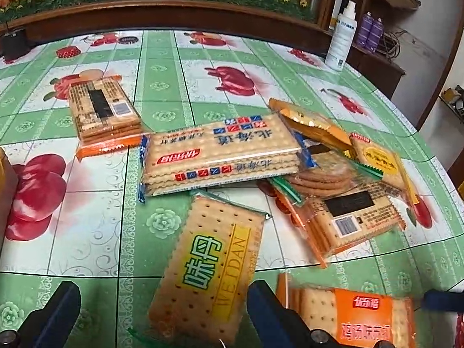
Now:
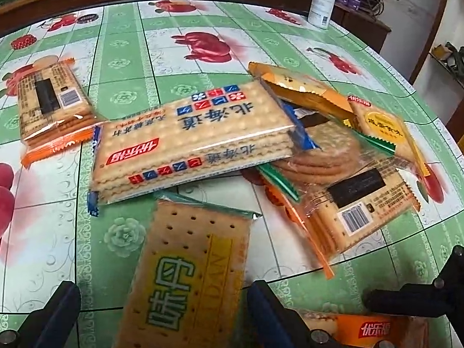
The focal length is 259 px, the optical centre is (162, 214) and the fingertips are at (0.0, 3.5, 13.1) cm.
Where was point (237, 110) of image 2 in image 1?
[260, 134]
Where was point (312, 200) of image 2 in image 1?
[312, 208]
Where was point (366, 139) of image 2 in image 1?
[360, 167]
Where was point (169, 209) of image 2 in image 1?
[204, 203]
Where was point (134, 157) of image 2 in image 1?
[180, 160]
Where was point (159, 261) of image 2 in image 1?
[194, 238]
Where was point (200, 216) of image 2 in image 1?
[226, 210]
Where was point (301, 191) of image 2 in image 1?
[303, 197]
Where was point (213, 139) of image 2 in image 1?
[242, 153]
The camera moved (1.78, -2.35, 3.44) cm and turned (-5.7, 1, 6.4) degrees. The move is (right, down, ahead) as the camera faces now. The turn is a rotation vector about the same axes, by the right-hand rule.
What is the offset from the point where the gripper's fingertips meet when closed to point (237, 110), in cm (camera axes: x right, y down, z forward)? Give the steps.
Same point in image 1: (260, 134)
Lens distortion: too large to triangulate
Estimated depth ≈ 12.0 cm
Right of the camera ≈ 3.8 cm
Down from the camera ≈ -5.3 cm
From the fingertips = (right, down, depth) - fingertips = (3.8, -5.3, 12.0) - (0.0, 3.5, 13.1) = (3.8, -8.8, -1.1) cm
Would closing now pinch that exact spot? no
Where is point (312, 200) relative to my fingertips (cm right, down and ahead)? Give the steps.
Same point in image 1: (312, 208)
Lens distortion: noticeable, but triangulation still works here
Without the rotation = (312, 208) rotated by (5.7, -1, -6.4) degrees = (305, 166)
Disparity in y = 166 - 200 = -34 px
Pixels from centre = 166 - 214 = -48 px
Depth = (focal length × move down - pixels from centre × move ahead) / disparity = (259 × (-2.35) - (-48) × 3.44) / (-34) = (-608.65 - (-165.12)) / (-34) = -443.53 / (-34) = 13.0 cm
Right of the camera ≈ 8.5 cm
Down from the camera ≈ -0.8 cm
From the fingertips = (right, down, depth) - fingertips = (8.5, -0.8, 13.0) - (0.0, 3.5, 13.1) = (8.5, -4.3, -0.1) cm
Would closing now pinch that exact spot? no
